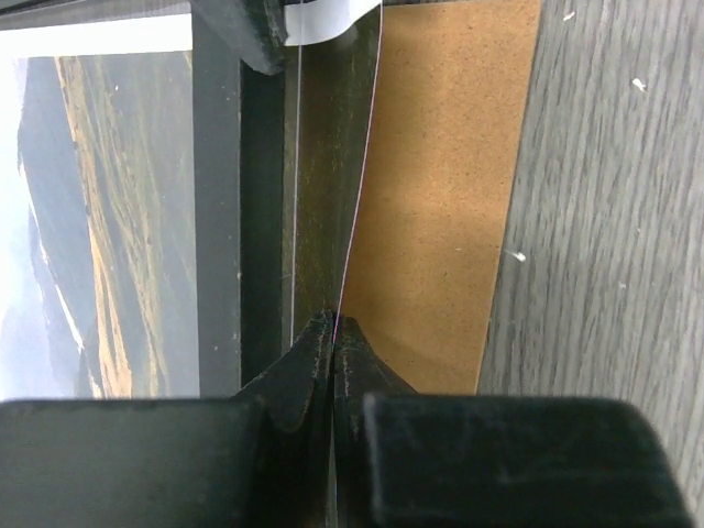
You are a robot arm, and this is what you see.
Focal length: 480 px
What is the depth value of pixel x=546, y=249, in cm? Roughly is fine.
13 centimetres

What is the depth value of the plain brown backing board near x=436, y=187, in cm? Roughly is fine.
14 centimetres

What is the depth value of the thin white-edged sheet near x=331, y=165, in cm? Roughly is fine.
15 centimetres

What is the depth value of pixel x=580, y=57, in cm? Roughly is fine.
12 centimetres

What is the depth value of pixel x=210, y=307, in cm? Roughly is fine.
16 centimetres

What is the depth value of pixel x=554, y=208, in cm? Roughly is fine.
13 centimetres

